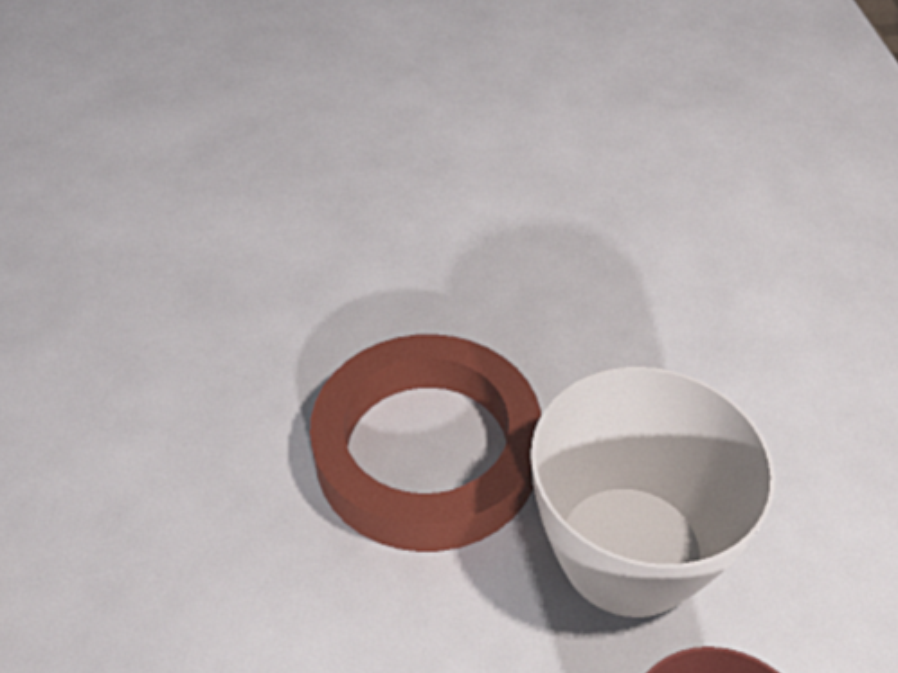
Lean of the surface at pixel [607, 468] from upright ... 17 degrees
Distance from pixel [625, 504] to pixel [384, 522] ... 10.9 centimetres
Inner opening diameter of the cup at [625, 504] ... 8.9 centimetres
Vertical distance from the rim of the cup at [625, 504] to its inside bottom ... 6.8 centimetres
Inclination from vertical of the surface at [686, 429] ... 12 degrees
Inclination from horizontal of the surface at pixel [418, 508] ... 0 degrees
